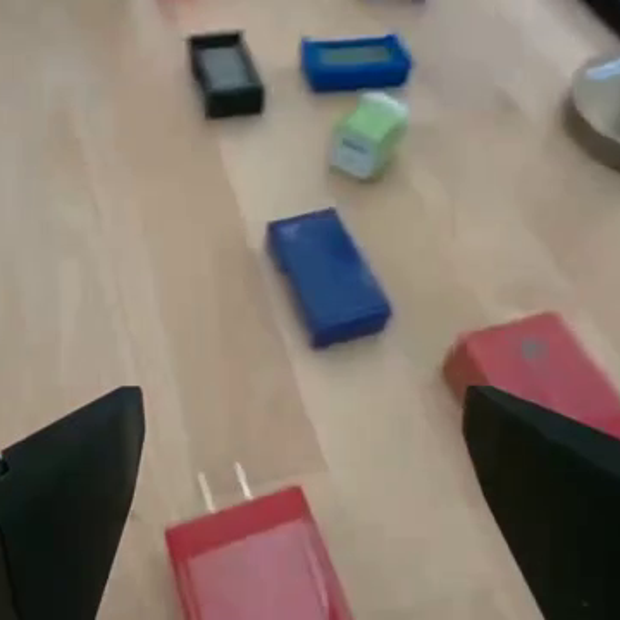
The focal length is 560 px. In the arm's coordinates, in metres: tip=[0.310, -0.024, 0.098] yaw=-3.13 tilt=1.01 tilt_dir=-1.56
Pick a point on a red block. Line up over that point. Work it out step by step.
Red block: at (248, 551)
Spot straight below the gripper: (283, 517)
Offset right in the image ≈ -0.011 m
Offset up in the image ≈ -0.010 m
Image right, in the arm's axes = (cos(yaw), sin(yaw)) = (cos(-3.13), sin(-3.13)) = (-1.000, -0.012)
Image up, in the arm's axes = (-sin(yaw), cos(yaw)) = (0.012, -1.000)
Move = offset right × image right + offset up × image up = -0.011 × (-1.000, -0.012) + (-0.010) × (0.012, -1.000) = (0.011, 0.010) m
Goal = tip + move = (0.310, -0.024) + (0.011, 0.010) = (0.321, -0.014) m
Distance to move = √(0.011² + 0.010²) = 0.015 m
Lined up before moving (within 0.02 m)? 0.015 < 0.02, so yes
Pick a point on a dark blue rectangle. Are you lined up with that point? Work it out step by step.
Dark blue rectangle: at (343, 307)
Spot straight below the gripper: (283, 517)
Offset right in the image ≈ 0.027 m
Offset up in the image ≈ 0.085 m
Image right, in the arm's axes = (cos(yaw), sin(yaw)) = (cos(-3.13), sin(-3.13)) = (-1.000, -0.012)
Image up, in the arm's axes = (-sin(yaw), cos(yaw)) = (0.012, -1.000)
Move = offset right × image right + offset up × image up = 0.027 × (-1.000, -0.012) + 0.085 × (0.012, -1.000) = (-0.026, -0.085) m
Goal = tip + move = (0.310, -0.024) + (-0.026, -0.085) = (0.284, -0.109) m
Distance to move = √((-0.026)² + (-0.085)²) = 0.089 m
Lined up (within 0.02 m)? 0.089 ≥ 0.02, so no
